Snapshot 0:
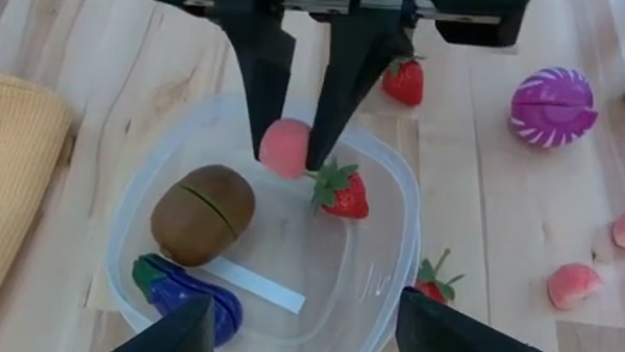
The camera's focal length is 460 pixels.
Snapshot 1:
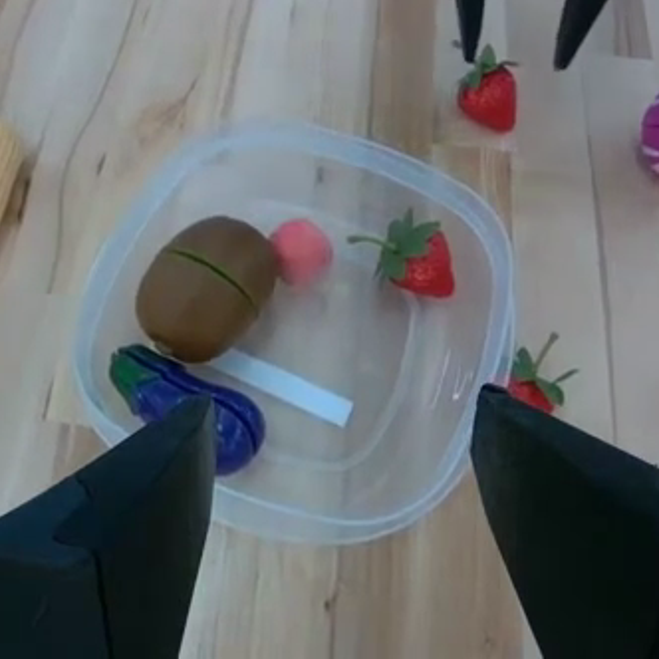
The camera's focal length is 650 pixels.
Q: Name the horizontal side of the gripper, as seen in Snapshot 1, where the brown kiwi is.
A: Left
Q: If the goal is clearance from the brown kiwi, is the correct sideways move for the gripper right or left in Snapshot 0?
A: Right
